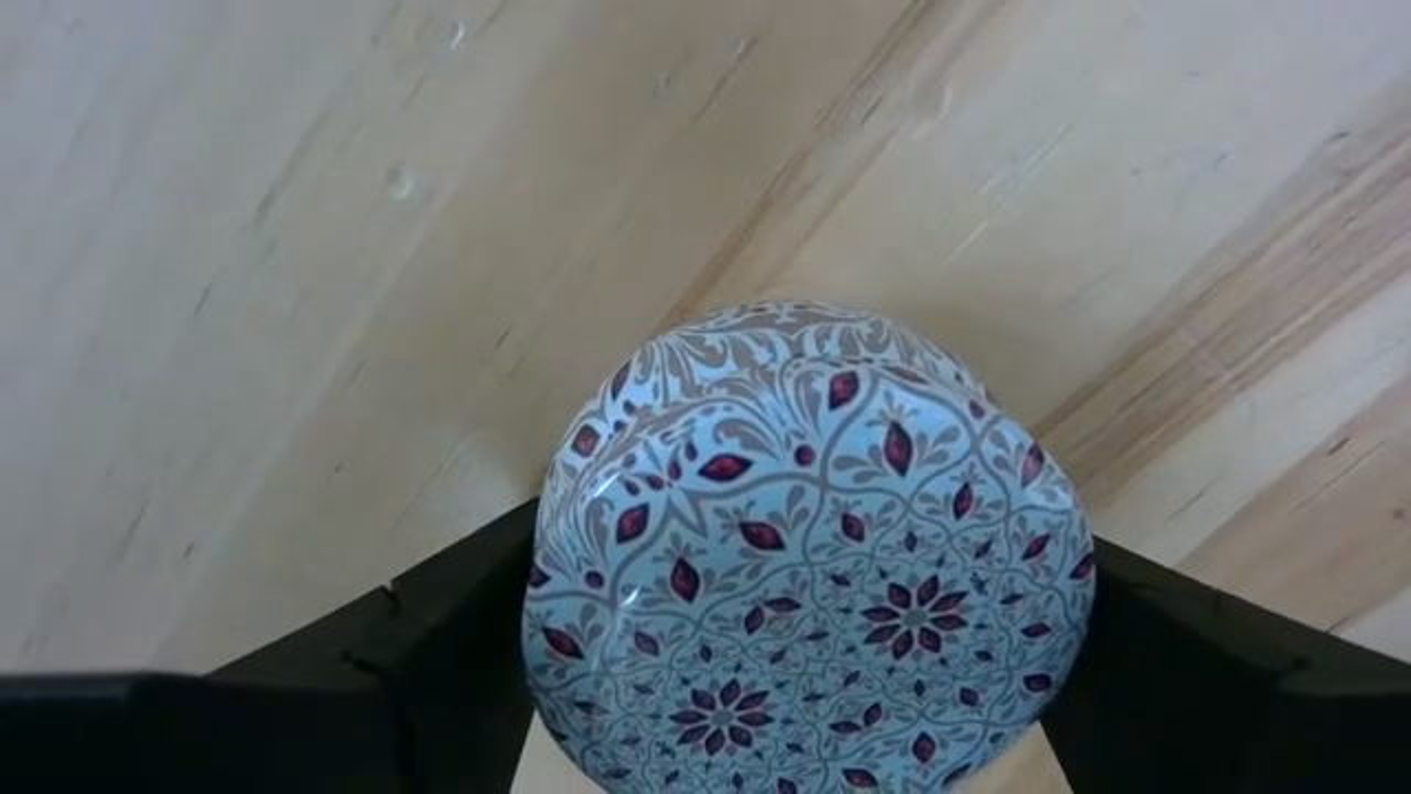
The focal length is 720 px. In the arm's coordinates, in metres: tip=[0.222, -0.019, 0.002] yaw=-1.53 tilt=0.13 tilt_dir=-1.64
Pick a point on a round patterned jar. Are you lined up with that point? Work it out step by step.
Round patterned jar: at (816, 550)
Going straight down, the gripper lands at: (777, 528)
Offset right in the picture ≈ -0.004 m
Offset up in the picture ≈ 0.019 m, ignoring height (the point only appears below the landing spot because of the viewpoint)
Picture right, in the arm's axes = (cos(yaw), sin(yaw)) = (cos(-1.53), sin(-1.53)) = (0.041, -0.999)
Picture up, in the arm's axes = (-sin(yaw), cos(yaw)) = (0.999, 0.041)
Move = offset right · picture right + offset up · picture up = -0.004 · (0.041, -0.999) + 0.019 · (0.999, 0.041) = (0.019, 0.005) m
Target = tip + move = (0.222, -0.019) + (0.019, 0.005) = (0.241, -0.014) m
Distance to move = √(0.019² + 0.005²) = 0.01965 m
Lined up (within 0.02 m)? 0.01965 < 0.02, so yes
